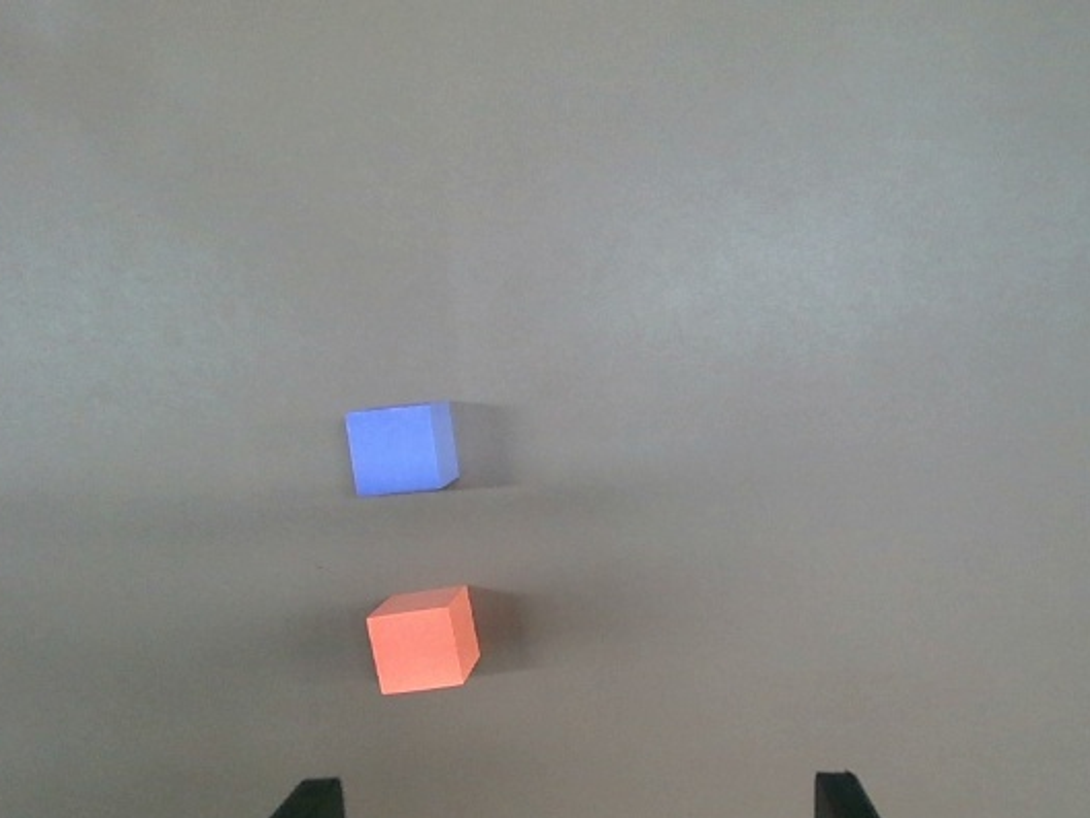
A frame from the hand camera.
Q1. Hey, how wide's the blue block located at 402,444 in millimeters? A rough figure will do. Say it as you would aloud.
A1. seventy-two millimetres

Q2. How far from the camera would you say the orange block located at 425,637 is in millimeters? A rough figure will do. Say it as you would aloud.
A2. five hundred seventy-nine millimetres

Q3. What's the depth to the blue block located at 402,444 in millimeters? A rough figure will do. Say it as you would aloud.
A3. five hundred fifty-one millimetres

